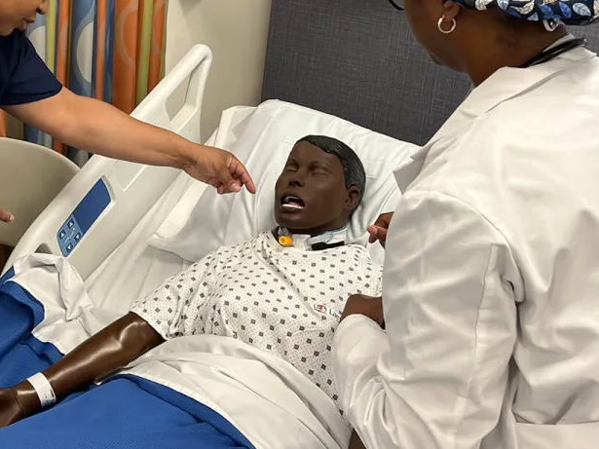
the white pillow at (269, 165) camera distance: 289.3 cm
